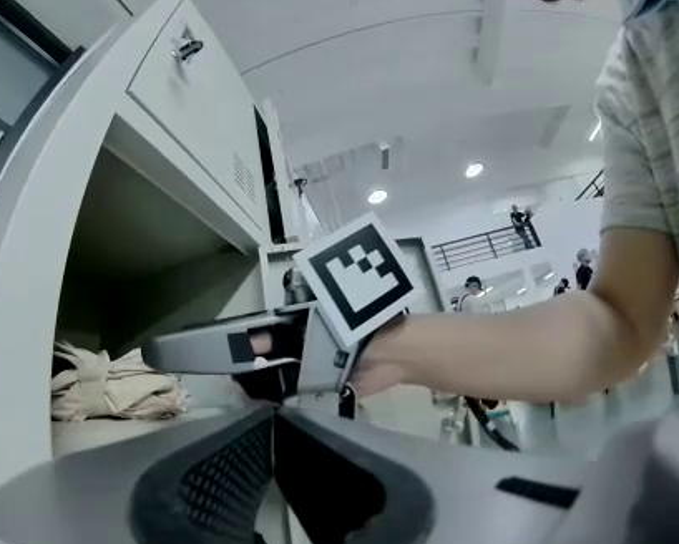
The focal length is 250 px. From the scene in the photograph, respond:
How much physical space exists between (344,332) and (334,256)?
4.6cm

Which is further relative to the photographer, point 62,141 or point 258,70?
point 258,70

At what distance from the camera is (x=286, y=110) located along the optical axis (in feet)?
5.256

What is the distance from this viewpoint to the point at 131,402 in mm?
143

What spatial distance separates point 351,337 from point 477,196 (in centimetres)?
694.8

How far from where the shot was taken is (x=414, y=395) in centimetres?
31.1

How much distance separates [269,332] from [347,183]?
5.274 m

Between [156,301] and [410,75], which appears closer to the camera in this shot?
[156,301]

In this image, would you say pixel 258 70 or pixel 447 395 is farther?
pixel 258 70

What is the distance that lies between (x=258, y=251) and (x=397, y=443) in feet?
1.022

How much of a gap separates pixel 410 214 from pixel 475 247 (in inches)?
72.73

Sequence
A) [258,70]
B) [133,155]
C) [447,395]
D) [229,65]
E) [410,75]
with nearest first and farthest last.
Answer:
1. [133,155]
2. [447,395]
3. [229,65]
4. [258,70]
5. [410,75]

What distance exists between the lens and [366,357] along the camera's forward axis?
180mm

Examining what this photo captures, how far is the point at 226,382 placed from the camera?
11.55 inches

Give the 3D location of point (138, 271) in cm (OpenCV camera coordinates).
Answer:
(-34.2, -0.6, 34.0)

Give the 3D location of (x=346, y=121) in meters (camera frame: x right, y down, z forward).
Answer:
(0.095, -1.130, 1.788)

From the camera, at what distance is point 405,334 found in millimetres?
182

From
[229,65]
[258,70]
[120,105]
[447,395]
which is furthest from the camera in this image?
[258,70]

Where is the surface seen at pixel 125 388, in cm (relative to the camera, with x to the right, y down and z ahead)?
(-17.4, 10.0, 14.6)

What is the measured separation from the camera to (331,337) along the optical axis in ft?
0.476

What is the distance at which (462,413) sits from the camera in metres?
0.306

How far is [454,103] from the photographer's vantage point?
1.790 m

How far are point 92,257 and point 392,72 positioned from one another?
2.004 meters
